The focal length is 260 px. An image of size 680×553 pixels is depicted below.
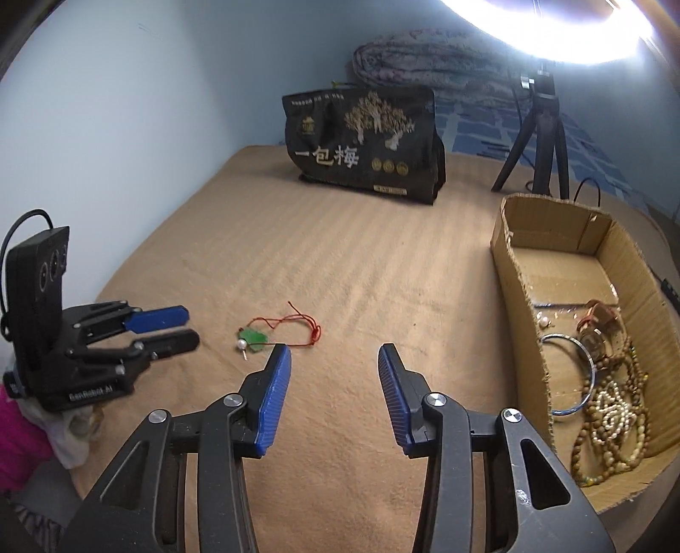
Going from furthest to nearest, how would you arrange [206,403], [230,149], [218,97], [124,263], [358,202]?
[230,149]
[218,97]
[124,263]
[358,202]
[206,403]

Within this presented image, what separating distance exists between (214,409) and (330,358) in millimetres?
143

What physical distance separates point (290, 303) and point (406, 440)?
0.185 m

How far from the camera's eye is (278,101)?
610mm

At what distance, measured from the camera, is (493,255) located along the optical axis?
0.765 feet

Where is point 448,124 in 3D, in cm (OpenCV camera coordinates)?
(29.9, -41.4, 54.9)

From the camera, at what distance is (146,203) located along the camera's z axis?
16.02 inches

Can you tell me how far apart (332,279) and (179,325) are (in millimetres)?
152

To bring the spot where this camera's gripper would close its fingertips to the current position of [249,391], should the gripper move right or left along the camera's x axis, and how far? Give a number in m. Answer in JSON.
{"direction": "left", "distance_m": 0.030}

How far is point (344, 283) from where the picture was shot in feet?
0.824

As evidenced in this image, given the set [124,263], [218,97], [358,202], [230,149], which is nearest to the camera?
[358,202]

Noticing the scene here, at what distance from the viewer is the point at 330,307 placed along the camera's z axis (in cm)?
23.6

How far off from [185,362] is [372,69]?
109.6 cm

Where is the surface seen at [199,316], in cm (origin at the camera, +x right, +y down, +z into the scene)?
(-15.0, 3.7, 25.9)

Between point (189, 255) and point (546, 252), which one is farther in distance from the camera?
point (189, 255)

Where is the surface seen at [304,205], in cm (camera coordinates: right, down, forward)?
(-4.2, -10.9, 35.8)

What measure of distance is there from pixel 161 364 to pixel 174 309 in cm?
8.9

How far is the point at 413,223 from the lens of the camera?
292 millimetres

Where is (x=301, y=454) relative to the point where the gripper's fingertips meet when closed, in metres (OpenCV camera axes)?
(-0.024, 0.084, 0.026)

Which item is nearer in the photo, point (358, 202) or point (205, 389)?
point (205, 389)

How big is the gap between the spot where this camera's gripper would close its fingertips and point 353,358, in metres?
0.074

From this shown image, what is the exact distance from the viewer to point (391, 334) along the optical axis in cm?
20.6

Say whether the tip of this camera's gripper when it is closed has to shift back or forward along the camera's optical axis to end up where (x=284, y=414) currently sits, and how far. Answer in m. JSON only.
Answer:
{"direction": "forward", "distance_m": 0.048}

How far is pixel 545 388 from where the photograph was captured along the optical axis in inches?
3.73

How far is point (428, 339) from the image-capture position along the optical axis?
196 mm

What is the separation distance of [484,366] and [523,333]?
43 mm

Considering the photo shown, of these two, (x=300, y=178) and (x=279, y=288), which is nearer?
(x=279, y=288)
